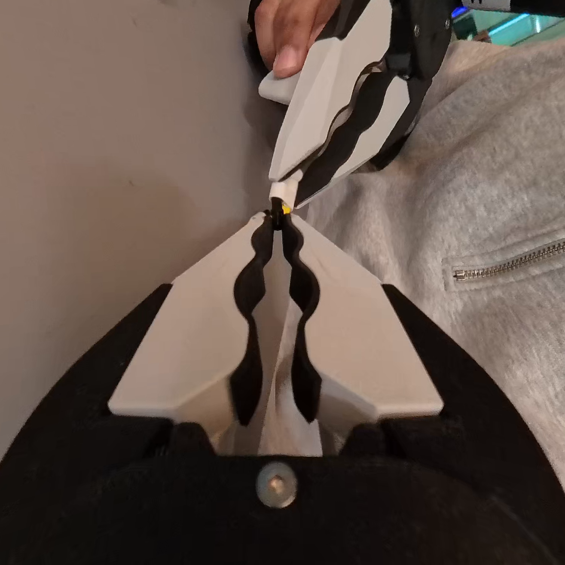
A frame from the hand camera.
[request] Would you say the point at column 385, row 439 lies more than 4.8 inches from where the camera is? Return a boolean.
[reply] false
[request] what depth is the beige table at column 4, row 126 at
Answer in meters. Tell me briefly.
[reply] The beige table at column 4, row 126 appears at a camera distance of 0.103 meters.
